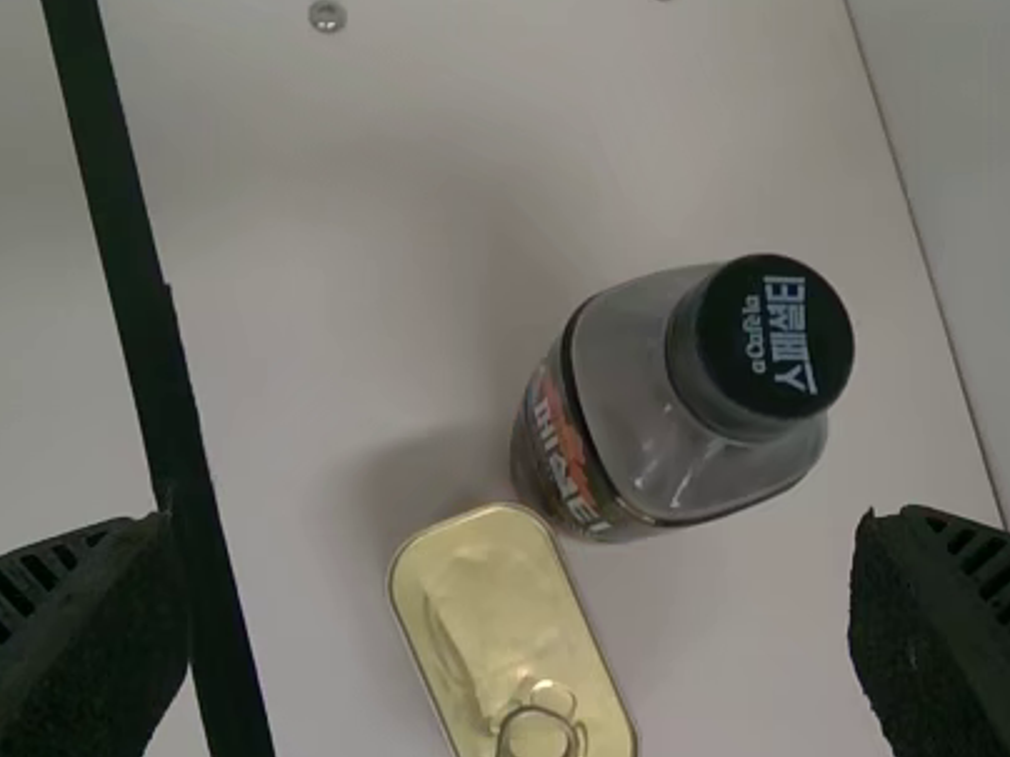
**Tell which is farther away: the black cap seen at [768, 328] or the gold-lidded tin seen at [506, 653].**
I think the gold-lidded tin.

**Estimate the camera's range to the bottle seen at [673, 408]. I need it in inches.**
Close to 9.1 in.

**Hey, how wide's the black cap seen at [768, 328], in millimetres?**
roughly 41 mm

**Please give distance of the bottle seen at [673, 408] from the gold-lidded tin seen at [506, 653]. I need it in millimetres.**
They're about 112 mm apart.

